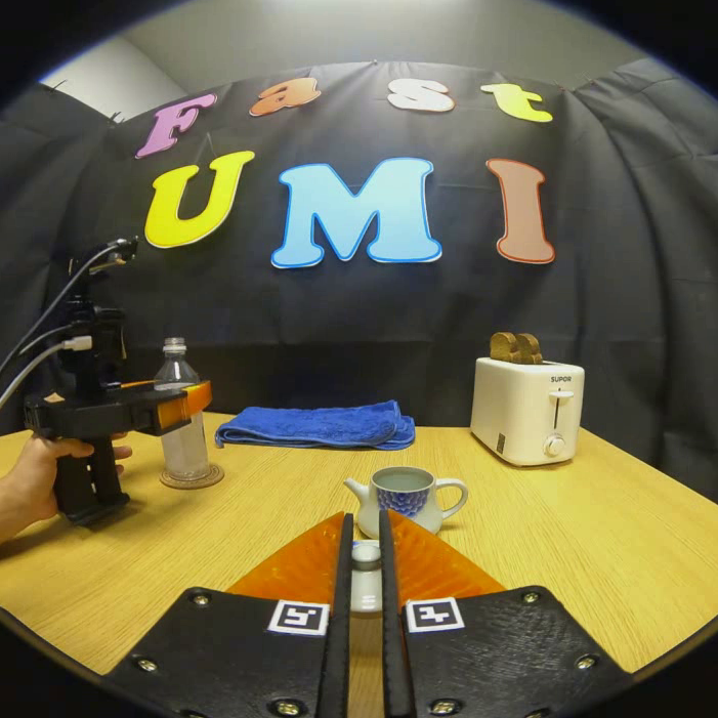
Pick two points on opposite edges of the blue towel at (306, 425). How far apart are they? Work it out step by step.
Actual span ≈ 35.6 cm
Endpoints: (221, 425), (414, 425)
Apparent span = 414 - 221 = 193 px
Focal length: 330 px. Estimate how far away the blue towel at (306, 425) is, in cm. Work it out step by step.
Distance from the camera = focal length · actual span / apparent span = 330 · 35.6 / 193 = 60.9 cm
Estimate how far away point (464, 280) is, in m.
0.62
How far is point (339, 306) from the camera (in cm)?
64.9
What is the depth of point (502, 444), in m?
0.46
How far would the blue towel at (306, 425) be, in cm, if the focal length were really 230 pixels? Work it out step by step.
Distance from the camera = focal length · actual span / apparent span = 230 · 35.6 / 193 = 42.4 cm
